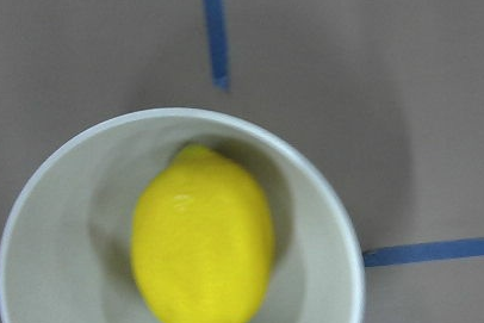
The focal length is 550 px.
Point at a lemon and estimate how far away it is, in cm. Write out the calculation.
Pixel: (203, 227)
Opposite edges: (159, 320), (246, 172)
Span in the image = sqrt((246 - 159)**2 + (320 - 172)**2) = 172 px
Real span ~ 7.7 cm
Distance = focal length * real span / span in the image = 550 * 7.7 / 172 = 24.6 cm
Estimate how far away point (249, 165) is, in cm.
26.3
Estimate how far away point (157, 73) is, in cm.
28.5
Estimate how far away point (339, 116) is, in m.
0.284
